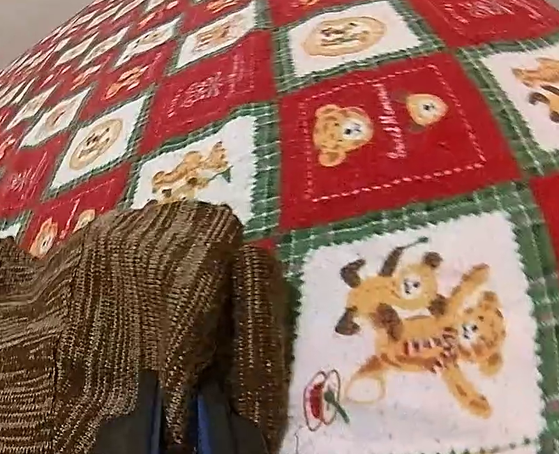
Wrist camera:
Going by depth from the camera, is the point at <72, 74> the nearer one relative to the point at <137, 229>? Return a boolean.
false
Is it the case that the red-and-white bear-print blanket at <415, 127> is closer to the camera than the point at <316, 357>? Return a boolean.
false
How far away from the viewer does the point at <509, 286> sit?
112 millimeters from the camera.
Say how far the point at <72, 74> is from the red-and-white bear-print blanket at <415, 127>.
That's roughly 477 millimeters.
Looking at this photo, is the point at <361, 197> farther from the camera than the point at <144, 198>? Return a boolean.
false
